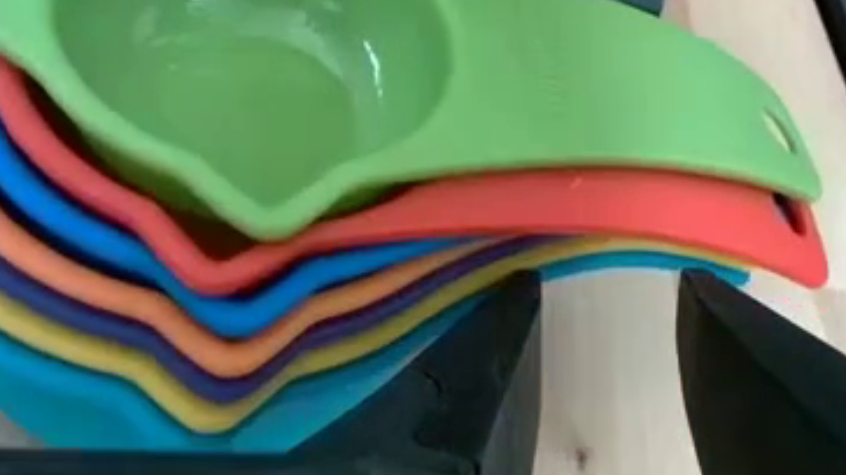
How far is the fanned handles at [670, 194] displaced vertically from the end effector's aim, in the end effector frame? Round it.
Up: 2 cm

